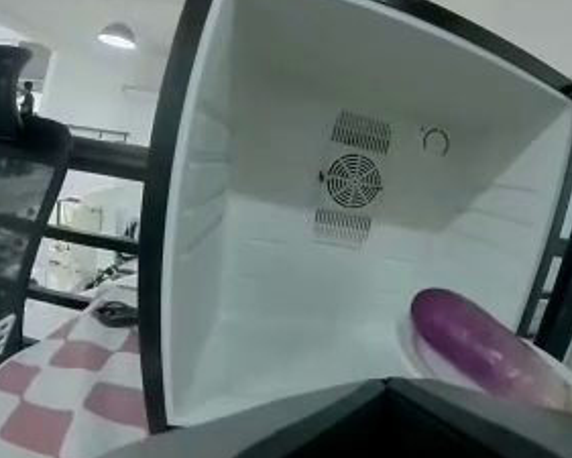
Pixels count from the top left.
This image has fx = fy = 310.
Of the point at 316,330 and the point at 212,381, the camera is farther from the point at 316,330.
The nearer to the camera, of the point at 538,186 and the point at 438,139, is the point at 538,186.
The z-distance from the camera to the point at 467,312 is 194 mm.
